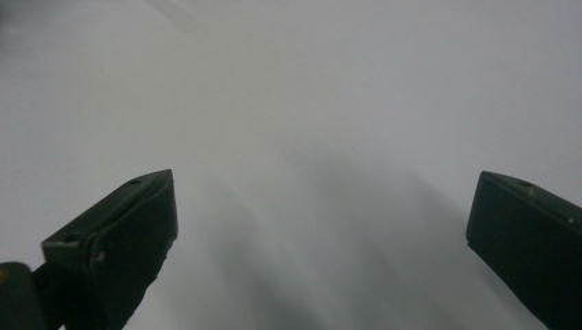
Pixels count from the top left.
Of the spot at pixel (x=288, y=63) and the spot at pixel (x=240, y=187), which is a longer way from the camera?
The spot at pixel (x=288, y=63).

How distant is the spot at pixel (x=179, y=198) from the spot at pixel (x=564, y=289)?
5.7 inches.

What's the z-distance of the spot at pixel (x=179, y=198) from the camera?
5.9 inches.

